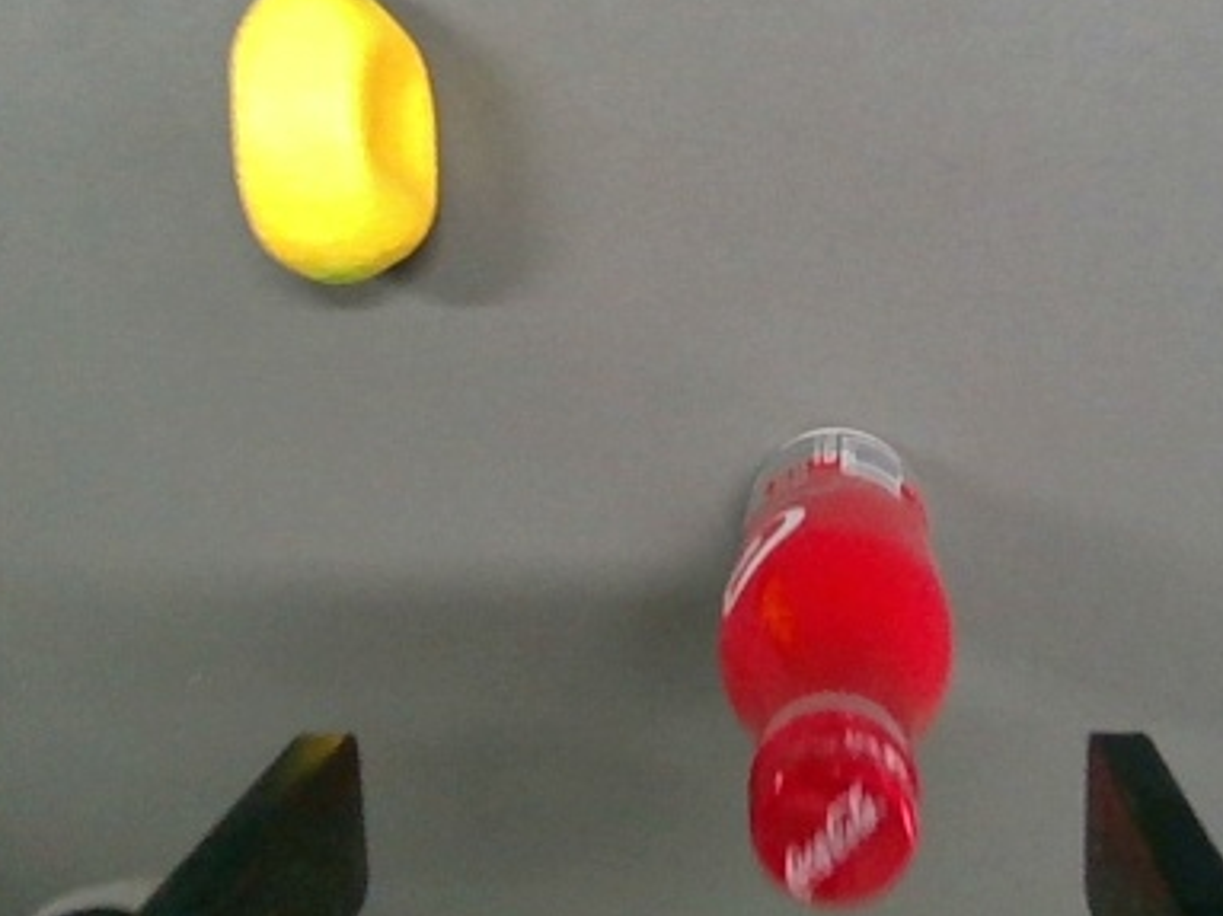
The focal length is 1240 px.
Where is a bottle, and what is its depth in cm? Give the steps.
Location: (831, 646)
Edge pixels: (723, 667), (949, 667)
Span in pixels = 949 - 723 = 226 px
Actual span: about 4.6 cm
Depth = focal length * actual span / span in pixels = 1240 * 4.6 / 226 = 25.2 cm
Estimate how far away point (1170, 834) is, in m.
0.116
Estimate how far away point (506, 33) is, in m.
0.360
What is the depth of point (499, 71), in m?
0.362
